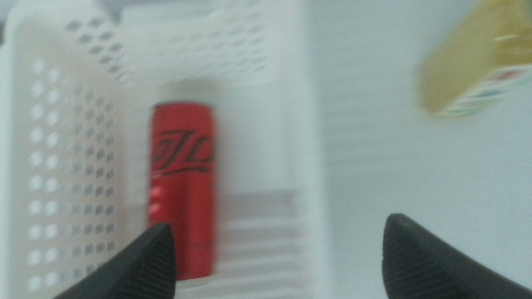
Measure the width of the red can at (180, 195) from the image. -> About 46mm, judging by the image.
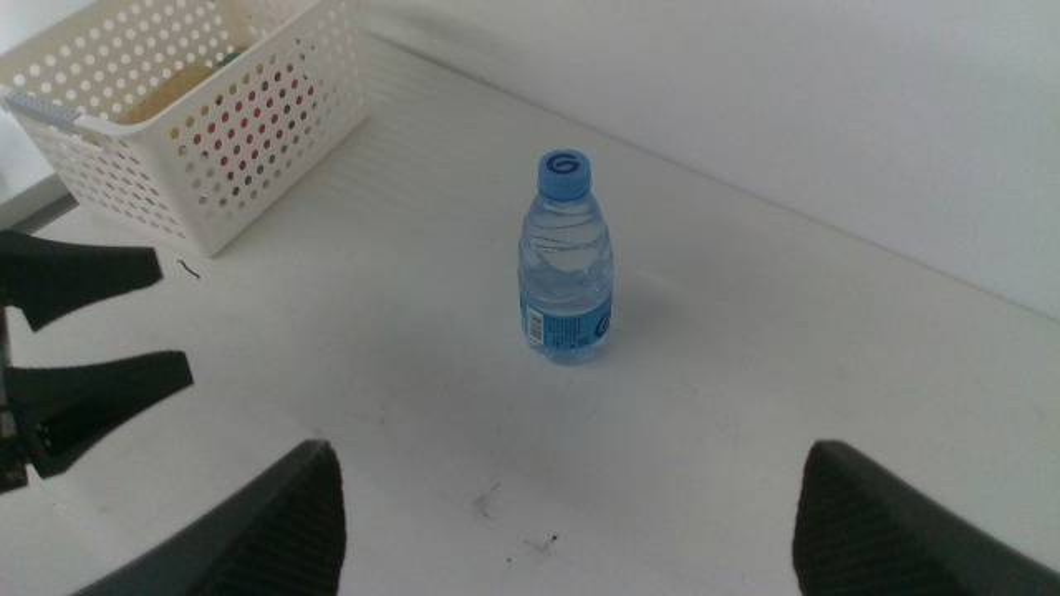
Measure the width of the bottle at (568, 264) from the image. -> About 61mm, judging by the image.
